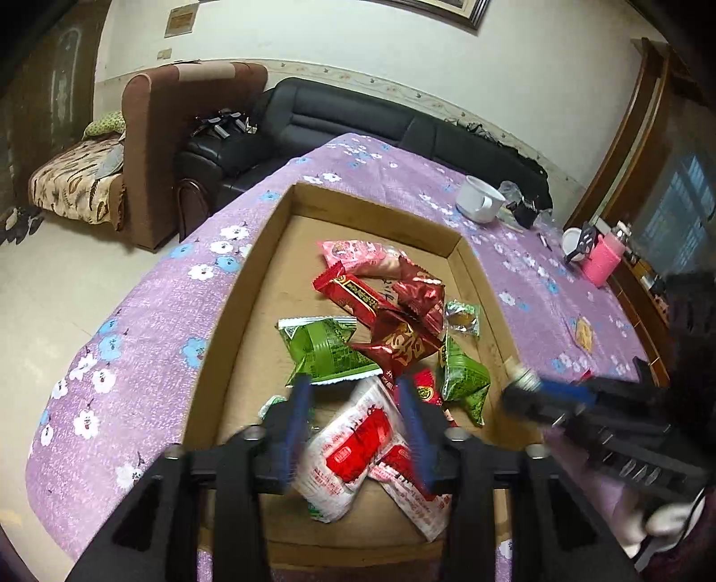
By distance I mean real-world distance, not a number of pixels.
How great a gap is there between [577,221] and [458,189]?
146.3cm

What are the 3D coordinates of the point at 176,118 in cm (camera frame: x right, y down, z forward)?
(-75.9, -81.4, 77.6)

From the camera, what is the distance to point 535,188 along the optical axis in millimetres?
1300

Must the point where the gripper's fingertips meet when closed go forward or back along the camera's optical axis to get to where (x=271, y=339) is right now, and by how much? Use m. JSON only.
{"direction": "forward", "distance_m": 0.045}

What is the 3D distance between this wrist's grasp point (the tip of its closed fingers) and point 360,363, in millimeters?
21

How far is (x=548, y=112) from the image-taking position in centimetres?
108.5

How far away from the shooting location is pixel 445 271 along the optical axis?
11.81 inches

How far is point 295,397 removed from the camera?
0.340 feet

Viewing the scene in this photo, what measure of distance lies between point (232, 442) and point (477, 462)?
7.3cm

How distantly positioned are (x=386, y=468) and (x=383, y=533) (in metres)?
0.040

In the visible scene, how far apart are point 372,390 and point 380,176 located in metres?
0.412

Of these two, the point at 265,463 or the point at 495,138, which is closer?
the point at 265,463

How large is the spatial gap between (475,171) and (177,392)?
5.356ft

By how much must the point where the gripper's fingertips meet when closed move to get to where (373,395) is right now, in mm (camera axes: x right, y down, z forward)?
(11, 12, 15)

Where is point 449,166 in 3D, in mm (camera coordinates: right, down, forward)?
(531, -784, 1308)

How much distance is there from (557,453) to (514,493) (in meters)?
0.197

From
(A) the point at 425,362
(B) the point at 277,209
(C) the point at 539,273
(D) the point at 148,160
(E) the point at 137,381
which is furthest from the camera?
(D) the point at 148,160

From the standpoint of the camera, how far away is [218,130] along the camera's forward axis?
0.952 metres

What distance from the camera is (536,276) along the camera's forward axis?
0.376m

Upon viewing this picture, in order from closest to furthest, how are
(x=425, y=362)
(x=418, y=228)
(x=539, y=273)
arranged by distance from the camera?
(x=425, y=362)
(x=418, y=228)
(x=539, y=273)

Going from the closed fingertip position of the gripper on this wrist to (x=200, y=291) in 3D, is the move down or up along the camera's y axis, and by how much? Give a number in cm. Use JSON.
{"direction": "up", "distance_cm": 4.7}

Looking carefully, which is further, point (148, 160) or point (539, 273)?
point (148, 160)

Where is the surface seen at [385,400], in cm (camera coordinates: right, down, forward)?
(1.7, 5.1, 14.7)

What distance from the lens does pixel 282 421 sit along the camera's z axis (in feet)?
0.287

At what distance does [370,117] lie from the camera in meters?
1.223

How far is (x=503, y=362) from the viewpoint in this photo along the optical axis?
198mm

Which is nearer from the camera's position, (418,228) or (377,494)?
(377,494)
